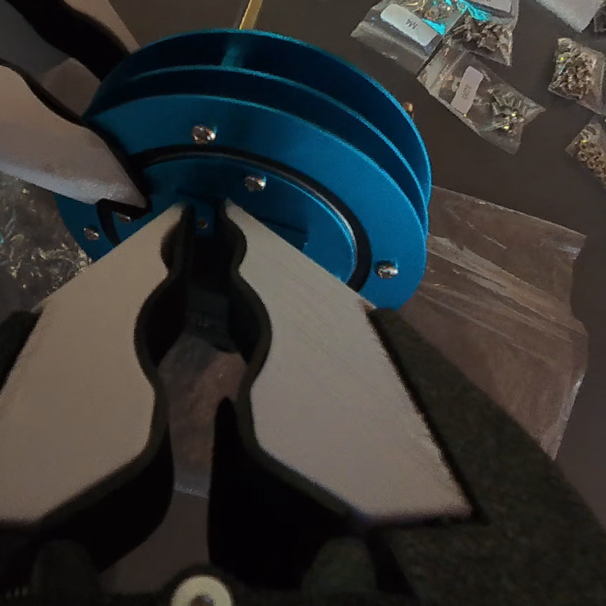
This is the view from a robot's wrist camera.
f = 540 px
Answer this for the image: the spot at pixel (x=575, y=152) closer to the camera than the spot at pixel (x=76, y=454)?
No

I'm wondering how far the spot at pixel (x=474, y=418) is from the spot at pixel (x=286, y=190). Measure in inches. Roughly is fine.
Around 3 in

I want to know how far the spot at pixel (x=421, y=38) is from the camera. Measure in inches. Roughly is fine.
Around 11 in

